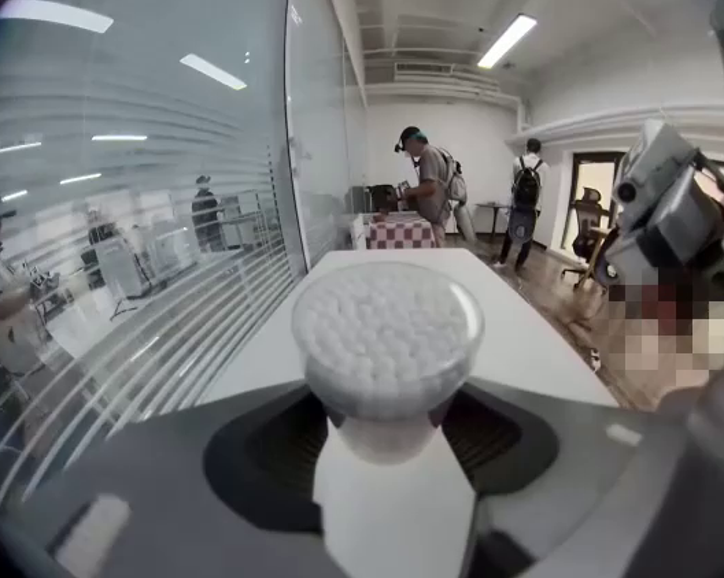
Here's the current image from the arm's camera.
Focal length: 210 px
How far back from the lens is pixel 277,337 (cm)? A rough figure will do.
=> I'd say 38 cm.
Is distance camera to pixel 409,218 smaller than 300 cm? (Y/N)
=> Y
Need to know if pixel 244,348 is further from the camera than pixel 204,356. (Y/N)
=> Y
